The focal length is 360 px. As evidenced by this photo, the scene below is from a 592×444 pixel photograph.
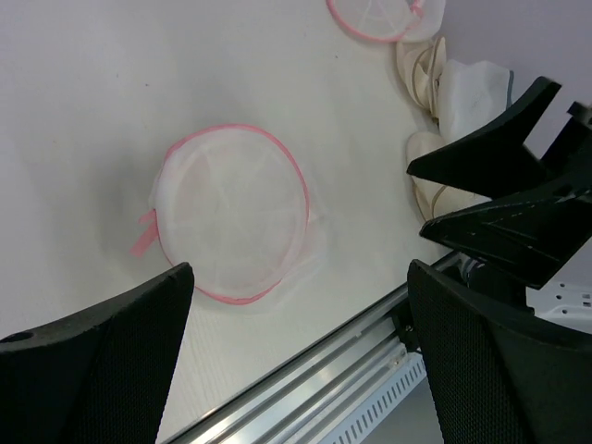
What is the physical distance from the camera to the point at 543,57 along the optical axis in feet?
2.05

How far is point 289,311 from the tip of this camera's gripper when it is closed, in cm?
30.1

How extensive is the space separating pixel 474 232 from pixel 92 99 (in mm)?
363

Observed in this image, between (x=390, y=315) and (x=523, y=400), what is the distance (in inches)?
19.16

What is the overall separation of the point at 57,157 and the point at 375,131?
18.08 inches

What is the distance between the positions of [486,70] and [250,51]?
0.45 m

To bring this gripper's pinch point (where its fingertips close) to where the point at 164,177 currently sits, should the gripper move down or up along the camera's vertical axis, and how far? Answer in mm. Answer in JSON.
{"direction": "up", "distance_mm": 56}

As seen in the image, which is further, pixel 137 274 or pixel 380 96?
pixel 380 96

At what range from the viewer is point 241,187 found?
338mm

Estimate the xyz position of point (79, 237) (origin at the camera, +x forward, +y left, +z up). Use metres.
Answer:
(0.323, 0.199, -0.012)

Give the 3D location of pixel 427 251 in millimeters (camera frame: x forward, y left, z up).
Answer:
(627, -220, -47)

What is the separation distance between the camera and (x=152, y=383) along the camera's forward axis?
0.11m

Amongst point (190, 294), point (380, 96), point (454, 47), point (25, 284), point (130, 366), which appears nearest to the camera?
point (130, 366)

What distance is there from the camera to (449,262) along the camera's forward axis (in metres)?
0.65

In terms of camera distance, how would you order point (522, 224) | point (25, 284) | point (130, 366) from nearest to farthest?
point (130, 366) → point (522, 224) → point (25, 284)

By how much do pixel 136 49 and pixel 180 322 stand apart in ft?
1.21

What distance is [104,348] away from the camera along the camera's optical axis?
8.2cm

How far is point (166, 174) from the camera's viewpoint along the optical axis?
28.8 centimetres

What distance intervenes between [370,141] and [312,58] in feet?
0.52

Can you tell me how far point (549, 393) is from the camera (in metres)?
0.06

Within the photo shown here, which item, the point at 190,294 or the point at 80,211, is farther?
the point at 80,211

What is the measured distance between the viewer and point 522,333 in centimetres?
7.7

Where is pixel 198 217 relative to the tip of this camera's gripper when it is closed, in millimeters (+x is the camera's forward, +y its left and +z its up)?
(160, 86, 24)

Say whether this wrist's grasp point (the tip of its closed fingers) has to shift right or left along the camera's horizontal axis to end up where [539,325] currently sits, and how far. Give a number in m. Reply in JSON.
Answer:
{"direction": "right", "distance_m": 0.057}

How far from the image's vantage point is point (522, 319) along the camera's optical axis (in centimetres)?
8.8

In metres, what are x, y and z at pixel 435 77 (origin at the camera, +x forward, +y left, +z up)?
(0.653, -0.243, 0.267)

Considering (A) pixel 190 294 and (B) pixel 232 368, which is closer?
(A) pixel 190 294
